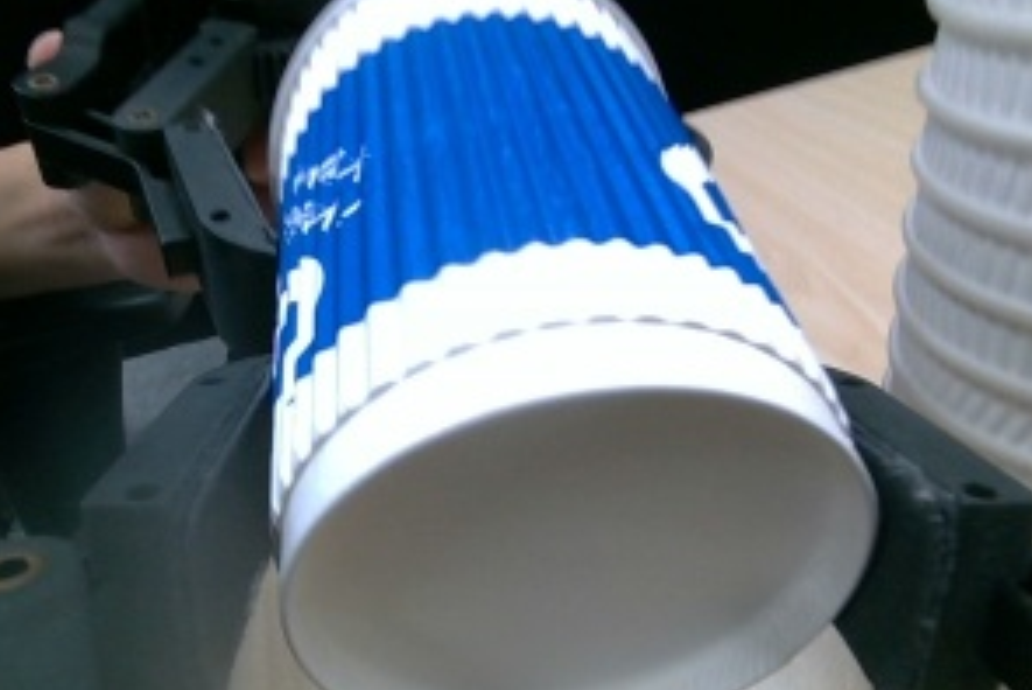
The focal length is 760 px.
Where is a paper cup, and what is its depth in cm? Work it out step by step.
Pixel: (575, 502)
Edge pixels: (276, 348), (804, 343)
Size in the image = sqrt((804 - 276)**2 + (348 - 343)**2) = 528 px
True size ~ 5.2 cm
Depth = focal length * true size / size in the image = 760 * 5.2 / 528 = 7.5 cm
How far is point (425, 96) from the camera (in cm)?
8.9
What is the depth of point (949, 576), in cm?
7.0
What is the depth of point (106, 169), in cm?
14.1
